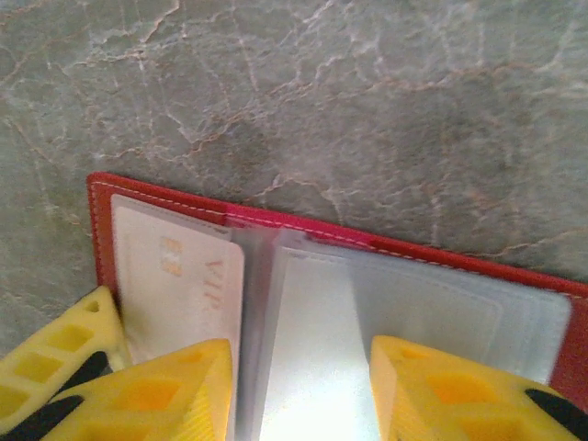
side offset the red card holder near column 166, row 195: Left by 0.043 m.
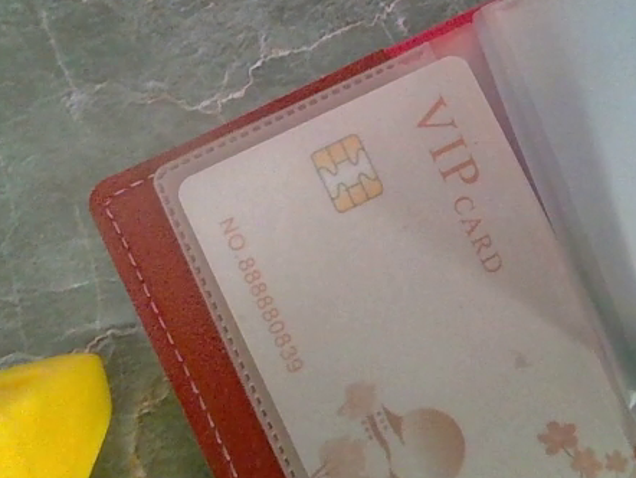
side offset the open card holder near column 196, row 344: Left by 0.033 m.
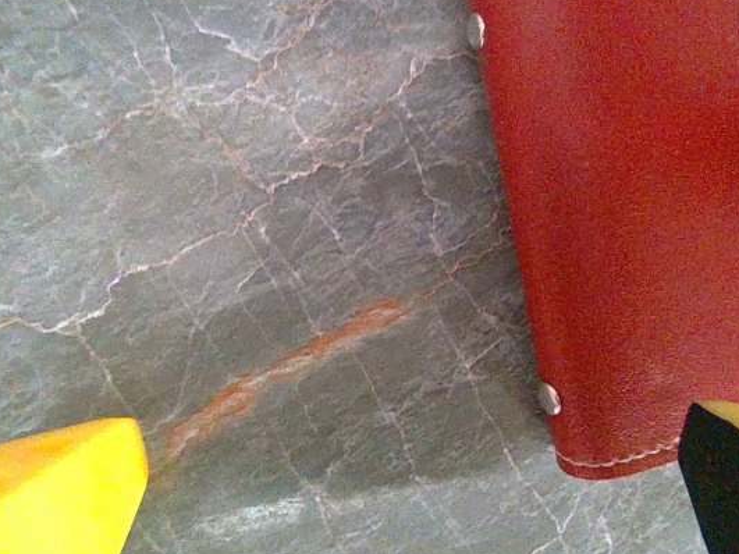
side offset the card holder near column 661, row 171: Right by 0.046 m.
